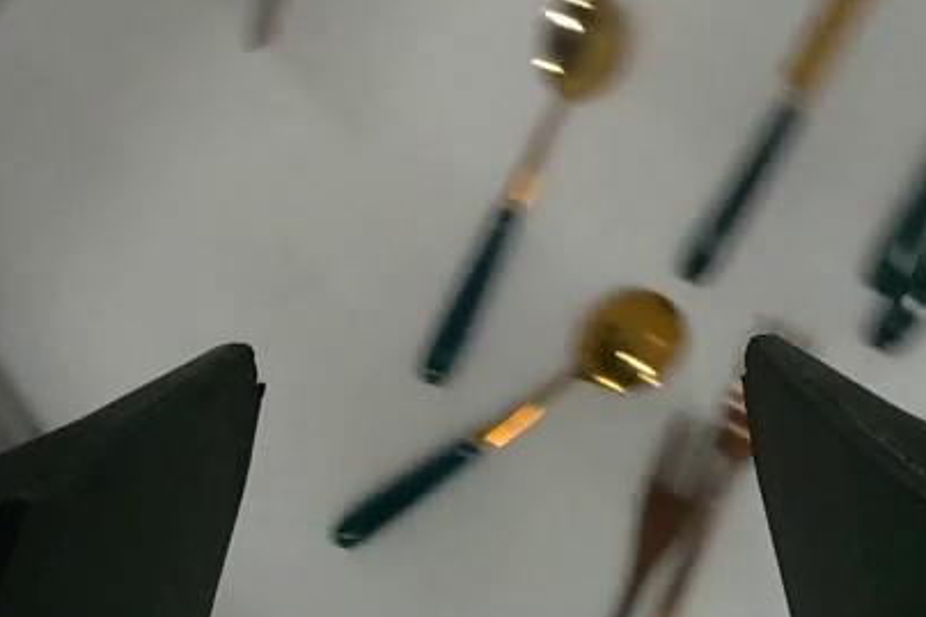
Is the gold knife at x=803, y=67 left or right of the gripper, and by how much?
Right: 4.6 in
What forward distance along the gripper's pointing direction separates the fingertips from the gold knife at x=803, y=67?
8.3 in
